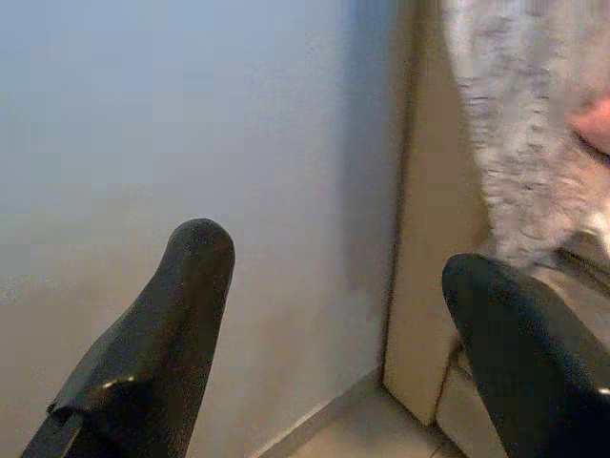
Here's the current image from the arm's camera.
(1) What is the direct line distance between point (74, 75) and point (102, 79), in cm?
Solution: 1.7 centimetres
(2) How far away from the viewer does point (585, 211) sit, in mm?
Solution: 418 millimetres
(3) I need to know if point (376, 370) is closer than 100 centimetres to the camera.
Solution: yes
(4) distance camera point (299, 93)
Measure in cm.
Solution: 39.2 centimetres
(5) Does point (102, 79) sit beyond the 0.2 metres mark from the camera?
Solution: yes
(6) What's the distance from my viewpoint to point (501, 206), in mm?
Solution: 357 millimetres
